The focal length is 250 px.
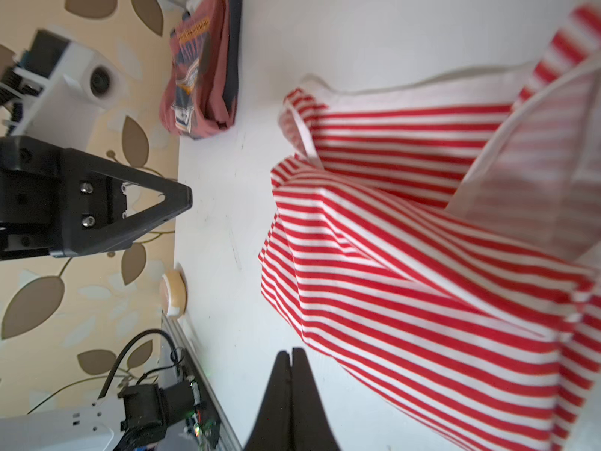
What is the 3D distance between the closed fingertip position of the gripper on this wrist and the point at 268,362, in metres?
0.26

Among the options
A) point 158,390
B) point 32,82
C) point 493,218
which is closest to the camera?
point 493,218

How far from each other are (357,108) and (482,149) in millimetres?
95

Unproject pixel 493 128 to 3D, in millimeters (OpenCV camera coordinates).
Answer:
(108, -51, 149)

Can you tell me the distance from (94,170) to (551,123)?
11.22 inches

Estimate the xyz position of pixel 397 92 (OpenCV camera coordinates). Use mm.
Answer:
(70, -90, 187)

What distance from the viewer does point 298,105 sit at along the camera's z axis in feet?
0.81

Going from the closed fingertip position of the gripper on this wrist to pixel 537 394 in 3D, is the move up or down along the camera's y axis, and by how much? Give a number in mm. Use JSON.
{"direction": "down", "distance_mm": 23}

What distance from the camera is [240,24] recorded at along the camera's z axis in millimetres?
354

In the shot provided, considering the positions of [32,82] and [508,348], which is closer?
[508,348]

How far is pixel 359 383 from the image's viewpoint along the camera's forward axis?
0.22 m

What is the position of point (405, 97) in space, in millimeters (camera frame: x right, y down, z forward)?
(74, -85, 183)

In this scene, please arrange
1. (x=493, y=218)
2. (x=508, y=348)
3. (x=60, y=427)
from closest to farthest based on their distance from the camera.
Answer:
1. (x=508, y=348)
2. (x=493, y=218)
3. (x=60, y=427)

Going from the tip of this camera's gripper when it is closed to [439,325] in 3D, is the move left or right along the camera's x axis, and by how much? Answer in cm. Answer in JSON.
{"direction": "right", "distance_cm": 8.3}

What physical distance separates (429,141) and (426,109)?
0.02m

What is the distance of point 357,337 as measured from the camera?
0.18 m

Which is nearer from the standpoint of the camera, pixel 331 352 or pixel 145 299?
pixel 331 352

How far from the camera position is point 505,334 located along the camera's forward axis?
12.9 centimetres

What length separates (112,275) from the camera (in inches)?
25.53

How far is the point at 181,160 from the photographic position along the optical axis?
579 millimetres

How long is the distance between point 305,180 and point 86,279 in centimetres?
70.6

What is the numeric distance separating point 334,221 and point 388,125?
0.08 m

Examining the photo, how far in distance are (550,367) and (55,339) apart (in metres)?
0.90

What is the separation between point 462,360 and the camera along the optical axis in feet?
0.46

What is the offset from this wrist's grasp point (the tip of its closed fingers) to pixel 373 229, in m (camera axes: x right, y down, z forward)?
(0.050, -0.048, 0.061)

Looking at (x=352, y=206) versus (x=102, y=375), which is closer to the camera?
(x=352, y=206)

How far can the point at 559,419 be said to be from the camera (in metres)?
0.13
